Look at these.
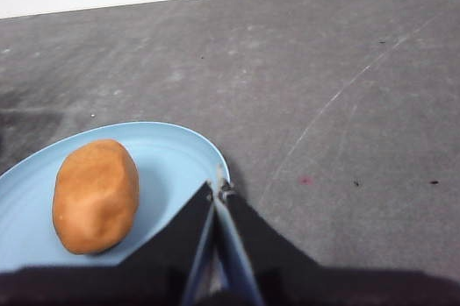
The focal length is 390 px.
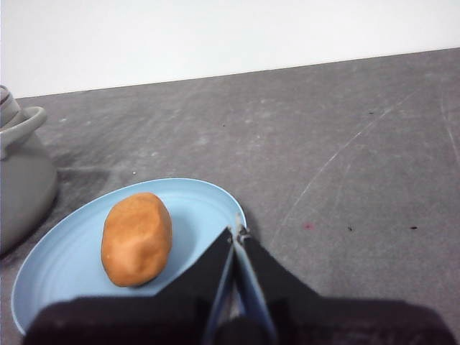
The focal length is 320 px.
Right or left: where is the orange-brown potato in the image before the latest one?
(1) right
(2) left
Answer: 2
